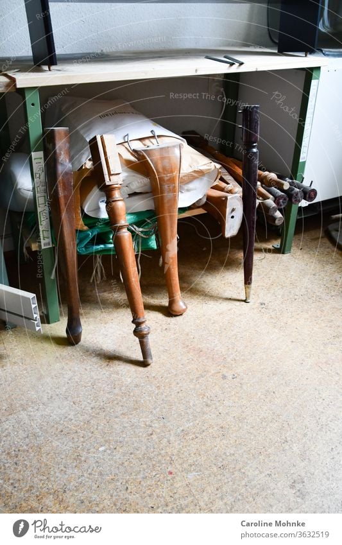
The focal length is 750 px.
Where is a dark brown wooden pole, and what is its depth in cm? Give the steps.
Position in the image: (63, 219)
Edges: (54, 129), (77, 343)
Apparent size = sqrt((77 - 54)^2 + (343 - 129)^2) = 215 px
True size ≈ 63.0 cm
Distance from the camera = focal length * true size / apparent size = 750 * 63.0 / 215 = 219.8 cm
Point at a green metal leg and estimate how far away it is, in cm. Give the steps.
Position in the image: (41, 205)
Edges: (31, 88), (51, 323)
Apparent size = sqrt((51 - 31)^2 + (323 - 88)^2) = 236 px
True size ≈ 70.6 cm
Distance from the camera = focal length * true size / apparent size = 750 * 70.6 / 236 = 224.4 cm
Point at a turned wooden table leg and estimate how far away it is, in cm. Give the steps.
Position in the image: (122, 233)
Edges: (101, 137), (149, 364)
Apparent size = sqrt((149 - 101)^2 + (364 - 137)^2) = 232 px
True size ≈ 68.4 cm
Distance from the camera = focal length * true size / apparent size = 750 * 68.4 / 232 = 221.1 cm
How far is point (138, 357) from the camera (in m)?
2.282
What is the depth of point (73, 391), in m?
2.149
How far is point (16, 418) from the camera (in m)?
2.056
